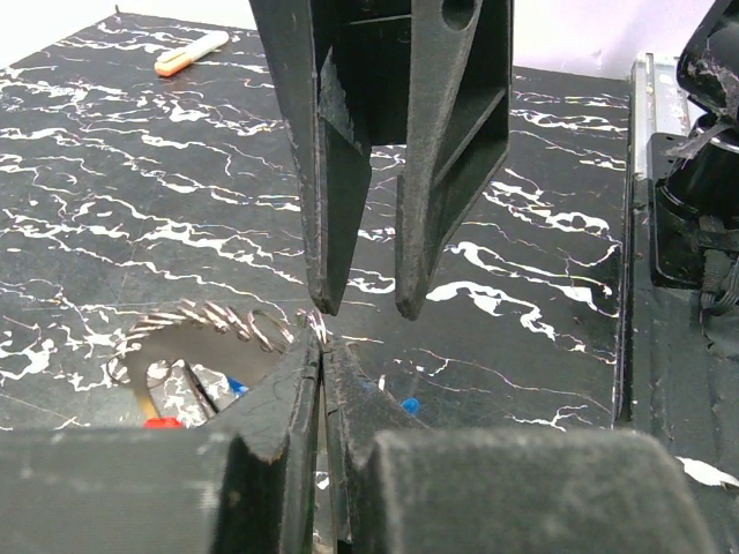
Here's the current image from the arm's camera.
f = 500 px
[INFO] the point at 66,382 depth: 0.27 meters
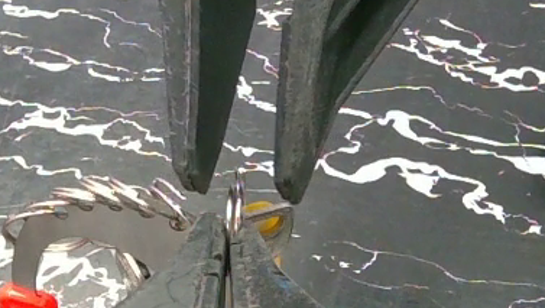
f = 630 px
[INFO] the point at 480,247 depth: 0.31 meters
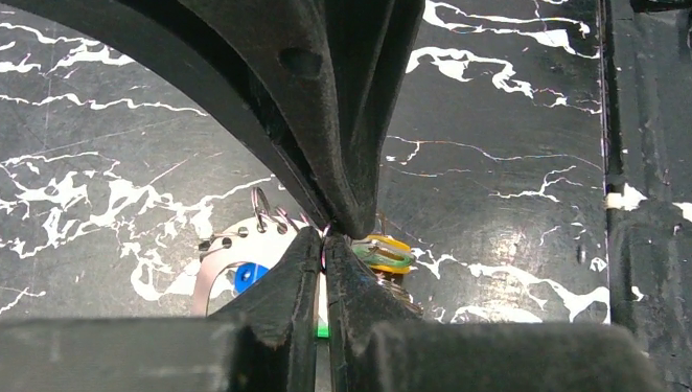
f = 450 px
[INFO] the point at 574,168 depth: 0.22 meters
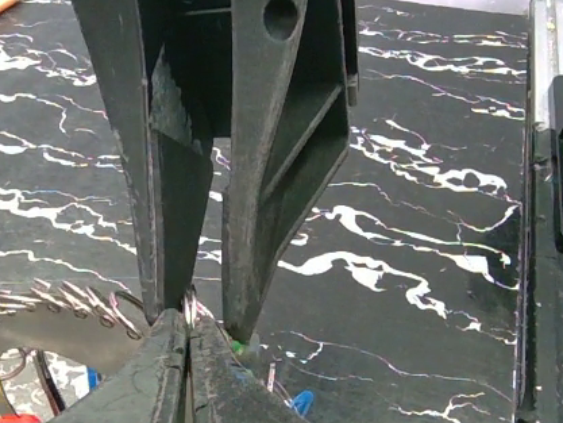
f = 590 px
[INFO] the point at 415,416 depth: 0.27 meters
